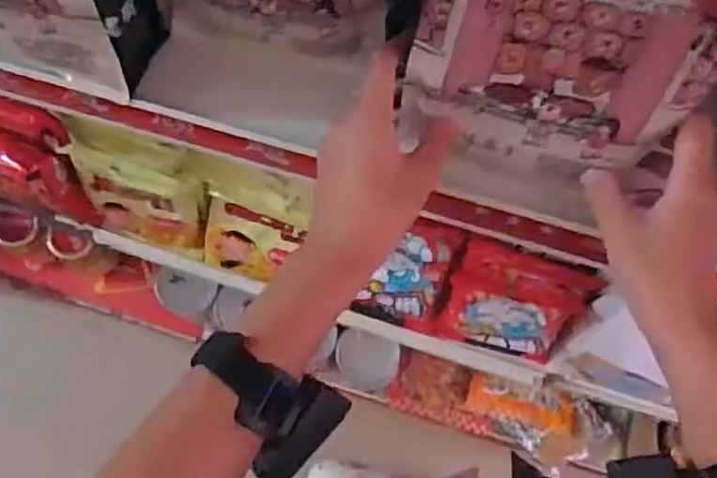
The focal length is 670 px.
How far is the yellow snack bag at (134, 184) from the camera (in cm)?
75.0
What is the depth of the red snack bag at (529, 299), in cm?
72.3
